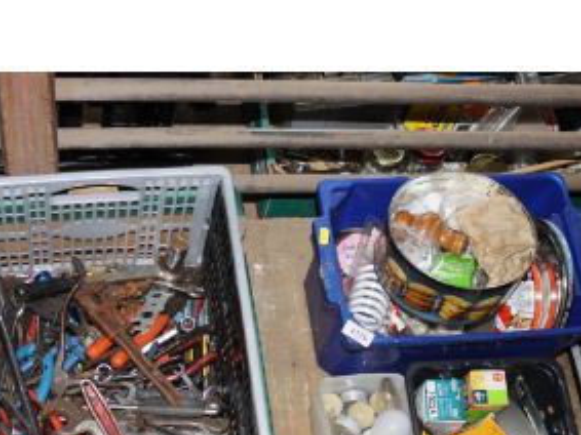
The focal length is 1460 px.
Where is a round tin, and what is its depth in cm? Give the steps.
Position in the image: (417, 259)
Edge pixels: (436, 175), (442, 325)
Size in pixels = √((442 - 436)² + (325 - 175)²) = 150 px
Actual size ≈ 20.2 cm
Distance from the camera = focal length × actual size / size in pixels = 1460 × 20.2 / 150 = 196.6 cm
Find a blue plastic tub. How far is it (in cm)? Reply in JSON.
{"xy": [440, 347], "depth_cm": 200.2}
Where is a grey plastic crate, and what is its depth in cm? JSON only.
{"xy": [111, 245], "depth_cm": 207.0}
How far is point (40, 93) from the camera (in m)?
1.866
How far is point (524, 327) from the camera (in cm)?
204.3
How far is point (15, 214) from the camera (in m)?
1.984
